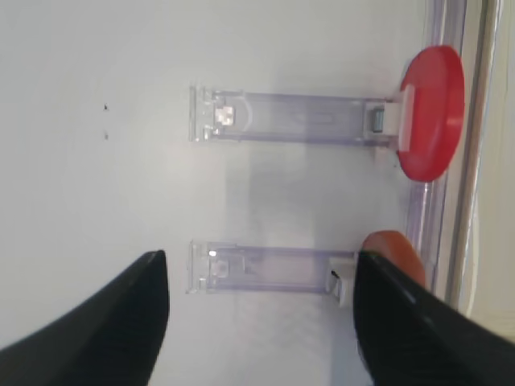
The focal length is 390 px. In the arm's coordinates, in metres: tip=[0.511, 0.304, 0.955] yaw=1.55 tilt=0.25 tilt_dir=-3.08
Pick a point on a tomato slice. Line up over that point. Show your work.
Tomato slice: at (433, 112)
Where the gripper would land: (262, 183)
Offset right in the image ≈ 0.097 m
Offset up in the image ≈ 0.049 m
Image right, in the arm's axes = (cos(yaw), sin(yaw)) = (cos(1.55), sin(1.55)) = (0.021, 1.000)
Image up, in the arm's axes = (-sin(yaw), cos(yaw)) = (-1.000, 0.021)
Move = offset right × image right + offset up × image up = 0.097 × (0.021, 1.000) + 0.049 × (-1.000, 0.021) = (-0.047, 0.098) m
Goal = tip + move = (0.511, 0.304) + (-0.047, 0.098) = (0.464, 0.402) m
Distance to move = √((-0.047)² + 0.098²) = 0.109 m
Lined up to begin with (within 0.02 m)? 0.109 ≥ 0.02, so no
